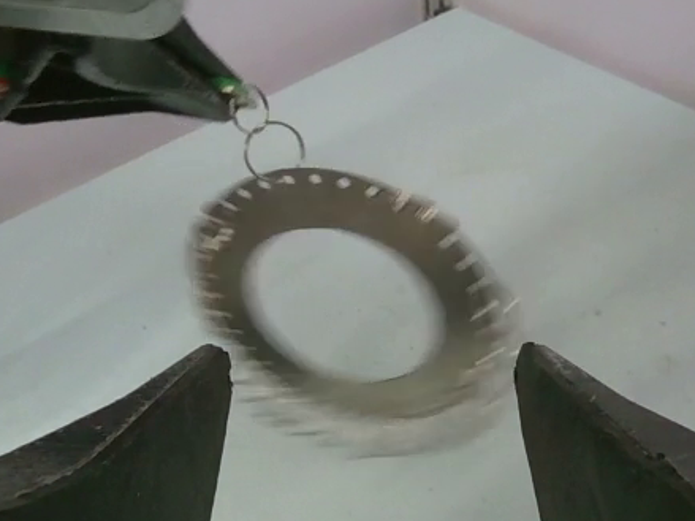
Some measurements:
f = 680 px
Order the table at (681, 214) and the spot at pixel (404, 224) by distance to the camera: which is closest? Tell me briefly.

The spot at pixel (404, 224) is in front.

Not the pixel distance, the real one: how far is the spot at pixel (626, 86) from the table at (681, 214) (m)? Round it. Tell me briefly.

Close to 0.21 meters.

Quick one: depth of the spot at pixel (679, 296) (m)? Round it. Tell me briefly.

0.51 meters from the camera.

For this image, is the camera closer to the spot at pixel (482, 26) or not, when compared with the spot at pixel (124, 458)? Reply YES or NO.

NO

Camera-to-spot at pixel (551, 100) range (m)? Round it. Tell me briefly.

Roughly 0.72 meters.

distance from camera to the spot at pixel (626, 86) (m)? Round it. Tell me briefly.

It's roughly 0.72 meters from the lens.

